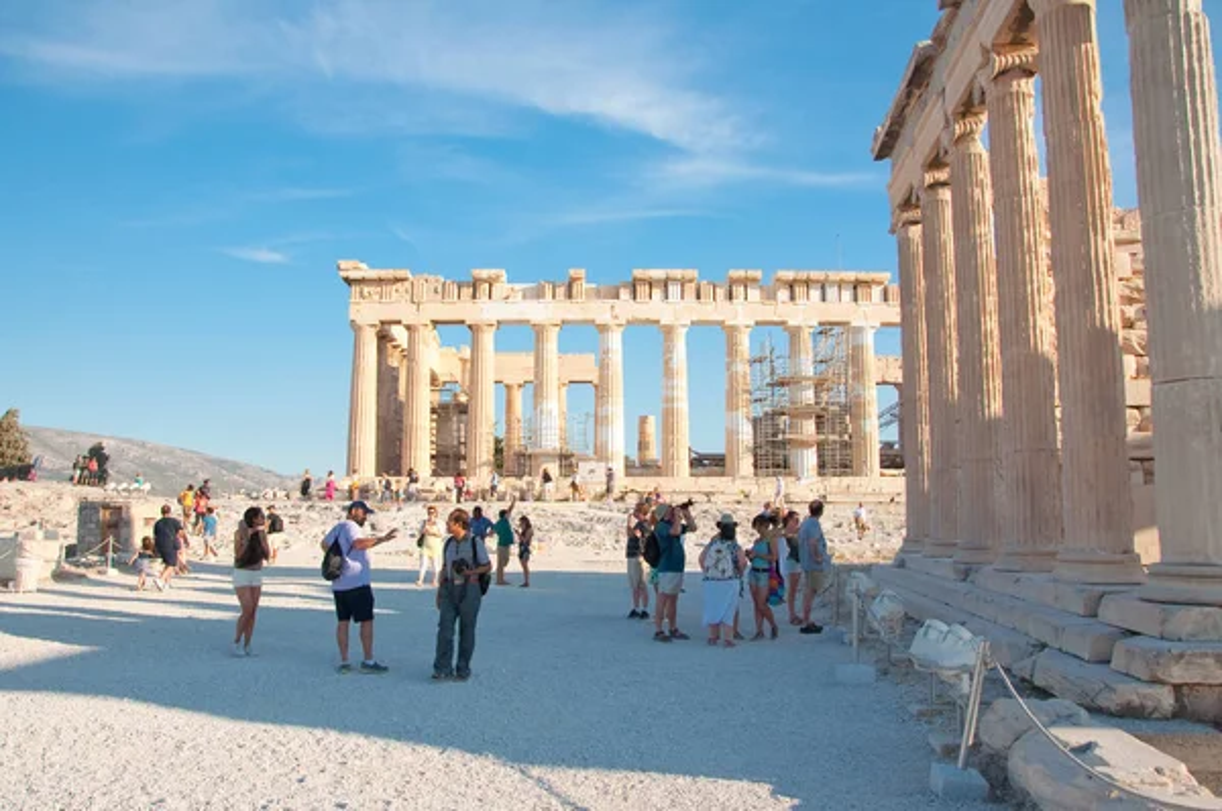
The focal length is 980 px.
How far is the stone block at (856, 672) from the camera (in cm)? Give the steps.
Edge pixels: (835, 673), (876, 673)
True span ≈ 36.7 cm
Span in pixels = 876 - 835 = 41 px
Distance = focal length × true span / span in pixels = 980 × 36.7 / 41 = 877.2 cm
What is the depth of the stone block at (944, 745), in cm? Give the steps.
Edge pixels: (927, 744), (958, 744)
True span ≈ 18.9 cm
Span in pixels = 958 - 927 = 31 px
Distance = focal length × true span / span in pixels = 980 × 18.9 / 31 = 597.5 cm
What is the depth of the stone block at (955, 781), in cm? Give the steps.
Edge pixels: (928, 776), (989, 790)
True span ≈ 33.7 cm
Span in pixels = √((989 - 928)² + (790 - 776)²) = 63 px
Distance = focal length × true span / span in pixels = 980 × 33.7 / 63 = 524.2 cm
